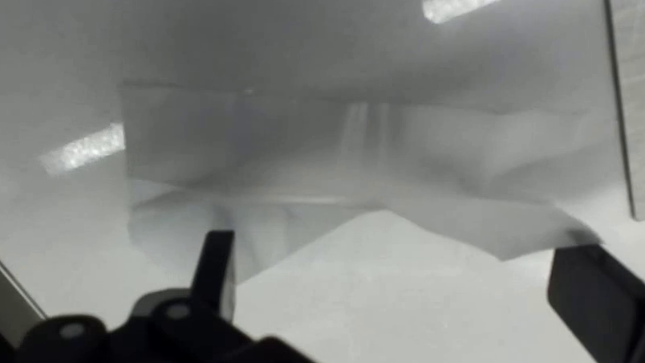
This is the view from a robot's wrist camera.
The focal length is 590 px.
between the spot at pixel (18, 304) and the spot at pixel (135, 15) which is further from camera
A) the spot at pixel (18, 304)
B) the spot at pixel (135, 15)
A
What's the spatial distance between the spot at pixel (613, 174) and the white tissue at (244, 139)?
A) 737 mm
B) 385 mm
C) 201 mm
D) 105 mm
D
i need the depth for the white tissue at (244, 139)
A) 18 mm
B) 160 mm
C) 37 mm
D) 77 mm
B
So how far away from us is the spot at pixel (450, 319) in this picture?
A) 529 mm
B) 200 mm
C) 325 mm
B
